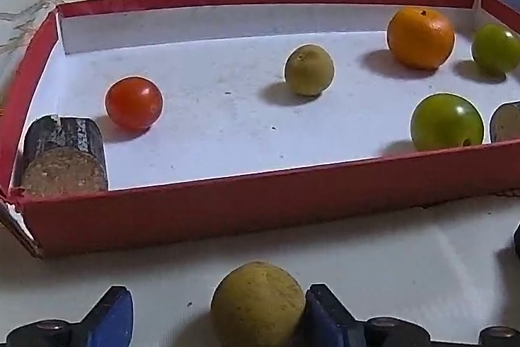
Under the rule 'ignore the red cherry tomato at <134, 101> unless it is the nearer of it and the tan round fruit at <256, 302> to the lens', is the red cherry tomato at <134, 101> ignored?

yes

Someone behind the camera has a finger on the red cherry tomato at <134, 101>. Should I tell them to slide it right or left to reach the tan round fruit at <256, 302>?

right

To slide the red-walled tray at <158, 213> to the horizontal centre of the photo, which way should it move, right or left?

right

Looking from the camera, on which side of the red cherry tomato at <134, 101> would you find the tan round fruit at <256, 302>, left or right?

right

